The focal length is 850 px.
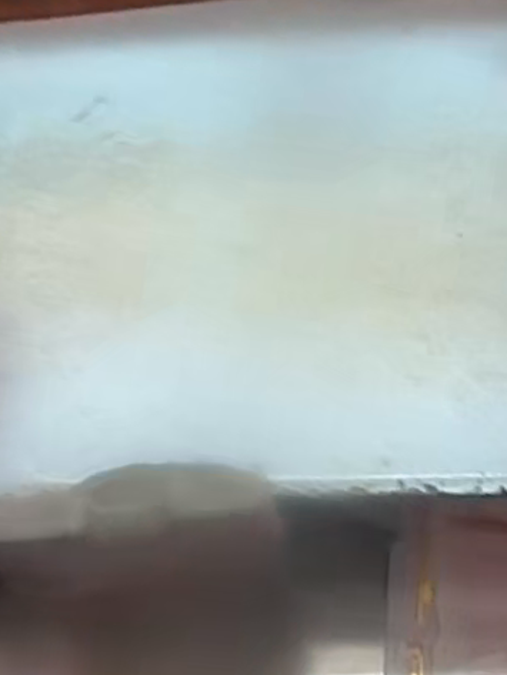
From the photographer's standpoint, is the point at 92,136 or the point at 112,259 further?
the point at 92,136

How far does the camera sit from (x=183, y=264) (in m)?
0.46

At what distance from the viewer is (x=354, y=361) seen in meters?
0.41

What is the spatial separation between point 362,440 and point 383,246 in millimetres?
116

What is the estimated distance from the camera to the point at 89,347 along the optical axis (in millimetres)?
432

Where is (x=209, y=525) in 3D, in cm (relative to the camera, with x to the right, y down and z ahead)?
(-1.9, 8.1, 36.6)

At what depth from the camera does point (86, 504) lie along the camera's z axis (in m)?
0.35

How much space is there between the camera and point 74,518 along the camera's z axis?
35.0 cm

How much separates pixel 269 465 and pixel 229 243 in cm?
13.7

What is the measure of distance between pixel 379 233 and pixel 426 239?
2.5cm

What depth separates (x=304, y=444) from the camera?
0.38 meters

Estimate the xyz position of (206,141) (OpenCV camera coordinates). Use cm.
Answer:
(-2.7, -11.7, 51.6)

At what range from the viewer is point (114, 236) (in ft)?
1.56

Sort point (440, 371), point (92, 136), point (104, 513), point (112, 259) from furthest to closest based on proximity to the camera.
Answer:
point (92, 136)
point (112, 259)
point (440, 371)
point (104, 513)

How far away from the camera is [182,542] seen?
36.6cm

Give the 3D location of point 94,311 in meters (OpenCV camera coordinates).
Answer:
(-0.081, -0.013, 0.446)

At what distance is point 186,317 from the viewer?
43.5 centimetres

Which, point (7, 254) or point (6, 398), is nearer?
point (6, 398)

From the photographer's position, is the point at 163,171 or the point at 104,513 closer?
the point at 104,513

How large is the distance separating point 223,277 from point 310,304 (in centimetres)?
5.0

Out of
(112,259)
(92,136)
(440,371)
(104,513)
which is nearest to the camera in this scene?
(104,513)

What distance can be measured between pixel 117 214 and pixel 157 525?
7.80 inches

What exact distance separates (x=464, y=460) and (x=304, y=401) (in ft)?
0.26
